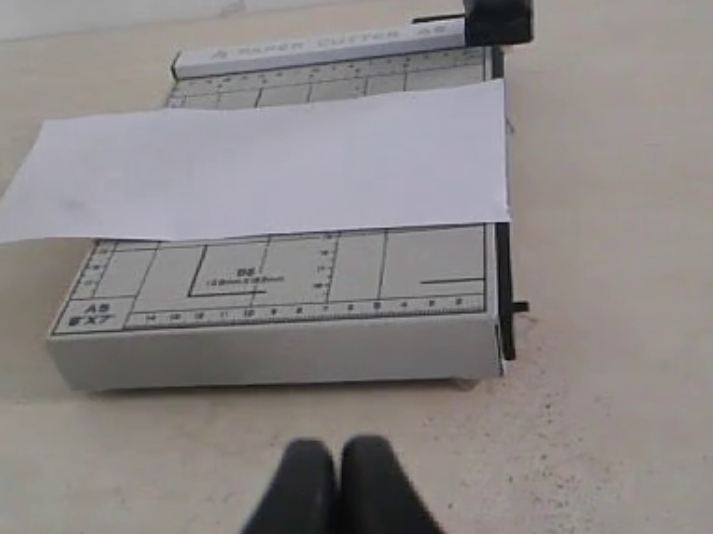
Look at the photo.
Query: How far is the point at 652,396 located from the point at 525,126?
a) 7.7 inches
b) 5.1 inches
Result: a) 7.7 inches
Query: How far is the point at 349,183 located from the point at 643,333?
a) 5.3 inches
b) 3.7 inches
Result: a) 5.3 inches
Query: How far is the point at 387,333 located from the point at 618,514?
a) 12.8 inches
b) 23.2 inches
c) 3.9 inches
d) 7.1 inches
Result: c) 3.9 inches
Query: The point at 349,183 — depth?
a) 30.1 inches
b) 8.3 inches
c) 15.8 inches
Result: c) 15.8 inches
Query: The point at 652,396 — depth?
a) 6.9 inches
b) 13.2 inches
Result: b) 13.2 inches
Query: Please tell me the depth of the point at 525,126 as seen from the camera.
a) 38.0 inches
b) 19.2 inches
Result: b) 19.2 inches
